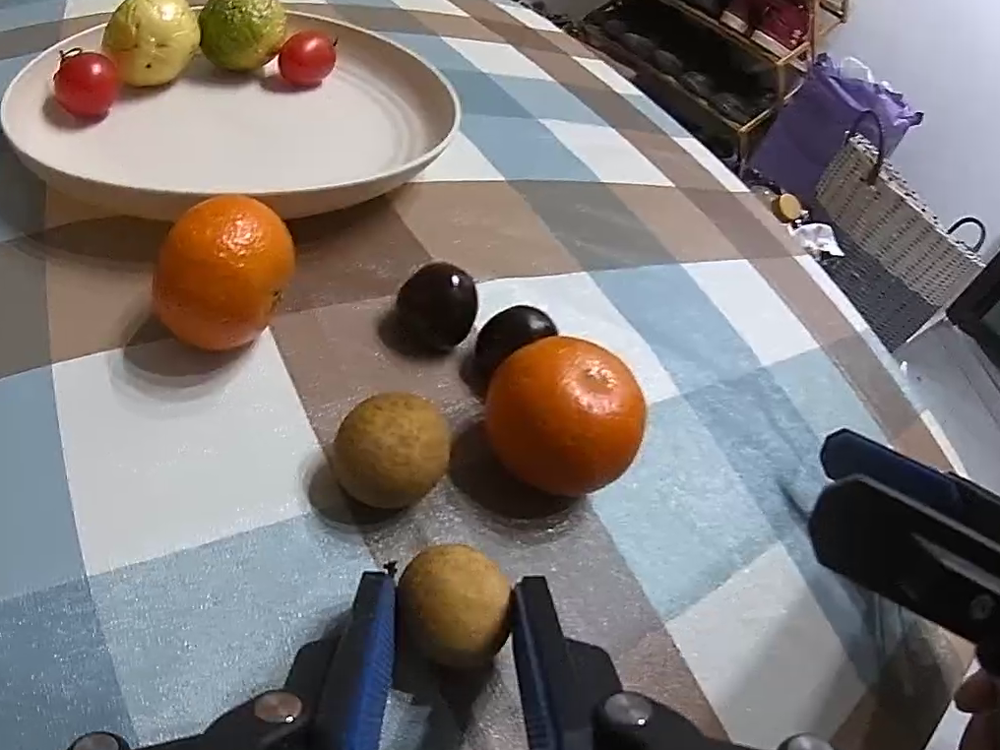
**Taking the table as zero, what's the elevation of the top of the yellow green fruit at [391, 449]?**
It reaches 2.5 centimetres.

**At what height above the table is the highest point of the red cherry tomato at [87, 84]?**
It reaches 3.1 centimetres.

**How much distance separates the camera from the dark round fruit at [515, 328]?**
That's 17.3 centimetres.

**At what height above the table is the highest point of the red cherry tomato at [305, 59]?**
Its top is 2.8 centimetres up.

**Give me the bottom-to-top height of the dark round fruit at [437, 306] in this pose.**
It's 2.1 centimetres tall.

